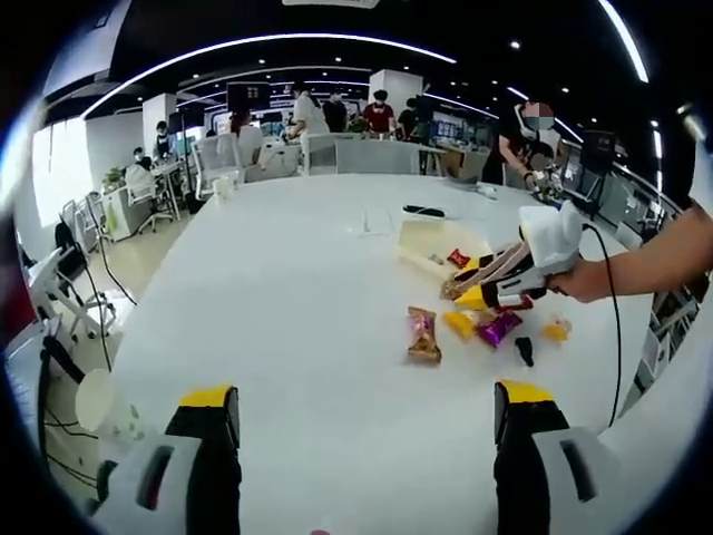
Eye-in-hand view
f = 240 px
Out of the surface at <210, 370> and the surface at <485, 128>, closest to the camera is the surface at <210, 370>.
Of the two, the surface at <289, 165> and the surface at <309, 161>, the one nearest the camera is the surface at <309, 161>.
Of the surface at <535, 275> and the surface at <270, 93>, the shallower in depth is the surface at <535, 275>.
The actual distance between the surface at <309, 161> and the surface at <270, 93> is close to 152 cm.
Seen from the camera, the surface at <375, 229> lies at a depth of 54 cm.
